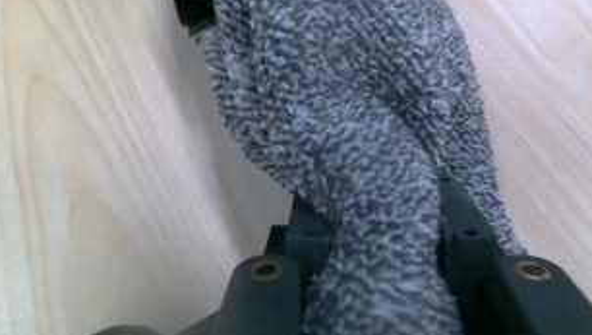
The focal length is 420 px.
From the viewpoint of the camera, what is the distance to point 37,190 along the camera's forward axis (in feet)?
0.391

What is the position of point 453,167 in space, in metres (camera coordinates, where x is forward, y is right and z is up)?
(0.111, 0.043, 0.000)

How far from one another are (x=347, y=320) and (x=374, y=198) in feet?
0.078

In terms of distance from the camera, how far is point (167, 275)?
0.363 feet

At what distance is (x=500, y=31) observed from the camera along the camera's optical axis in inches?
6.00

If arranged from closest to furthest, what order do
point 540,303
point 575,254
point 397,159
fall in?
point 540,303 → point 397,159 → point 575,254

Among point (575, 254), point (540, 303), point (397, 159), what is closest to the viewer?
point (540, 303)

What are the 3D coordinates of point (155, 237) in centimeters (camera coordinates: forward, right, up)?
(11.5, -3.7, -1.9)

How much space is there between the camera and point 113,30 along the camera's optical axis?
0.473 ft

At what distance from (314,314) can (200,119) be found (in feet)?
0.249

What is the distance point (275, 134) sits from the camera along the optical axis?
0.310 feet

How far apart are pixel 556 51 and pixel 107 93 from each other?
0.157 metres

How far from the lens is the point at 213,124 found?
0.127 meters

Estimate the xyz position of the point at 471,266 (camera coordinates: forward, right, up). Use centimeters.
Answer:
(7.5, 3.3, -1.8)

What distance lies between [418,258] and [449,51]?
0.064 meters

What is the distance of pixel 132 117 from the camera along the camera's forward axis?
0.130 metres

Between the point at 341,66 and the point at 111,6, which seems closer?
the point at 341,66

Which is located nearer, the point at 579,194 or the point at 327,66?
the point at 327,66

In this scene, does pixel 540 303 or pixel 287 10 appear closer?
pixel 540 303

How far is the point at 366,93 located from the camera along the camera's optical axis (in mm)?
96

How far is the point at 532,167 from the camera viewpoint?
0.128 m

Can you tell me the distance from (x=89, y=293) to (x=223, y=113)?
5.6cm

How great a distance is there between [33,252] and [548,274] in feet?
0.387
